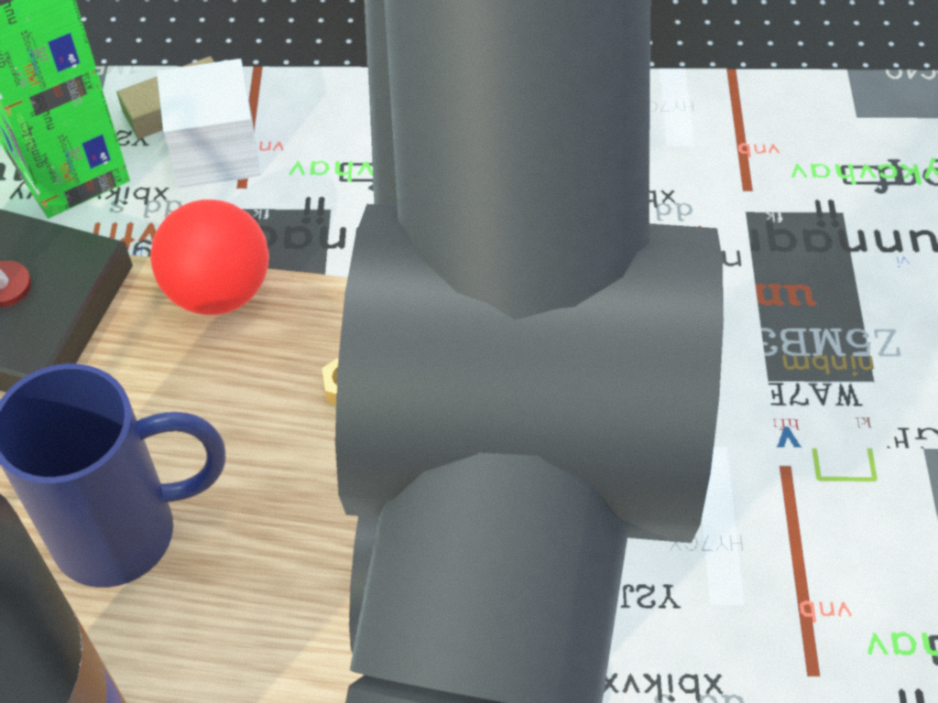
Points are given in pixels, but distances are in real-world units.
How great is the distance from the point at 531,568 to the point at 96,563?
18.63 inches

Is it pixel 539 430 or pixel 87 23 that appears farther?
pixel 87 23

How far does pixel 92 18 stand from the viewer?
7.239 feet

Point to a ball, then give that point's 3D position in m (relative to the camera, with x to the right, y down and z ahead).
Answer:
(209,256), at (-0.143, -0.052, 0.767)

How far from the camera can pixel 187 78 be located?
856 millimetres

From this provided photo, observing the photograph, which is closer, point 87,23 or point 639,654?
point 639,654

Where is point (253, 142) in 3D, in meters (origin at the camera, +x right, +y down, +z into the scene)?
(-0.132, -0.128, 0.854)

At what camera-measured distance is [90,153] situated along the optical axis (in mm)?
840

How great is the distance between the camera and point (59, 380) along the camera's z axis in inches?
26.38

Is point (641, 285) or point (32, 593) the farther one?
point (32, 593)

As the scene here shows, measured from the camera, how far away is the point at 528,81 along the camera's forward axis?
0.844ft

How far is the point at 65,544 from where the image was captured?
0.681 m

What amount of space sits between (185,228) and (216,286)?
36 mm

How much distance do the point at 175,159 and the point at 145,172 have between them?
3.9 centimetres

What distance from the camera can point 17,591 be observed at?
465 millimetres

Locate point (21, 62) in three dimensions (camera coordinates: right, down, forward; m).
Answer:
(-0.245, -0.158, 0.764)

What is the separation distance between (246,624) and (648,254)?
479 mm

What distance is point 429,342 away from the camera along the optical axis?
0.274 meters
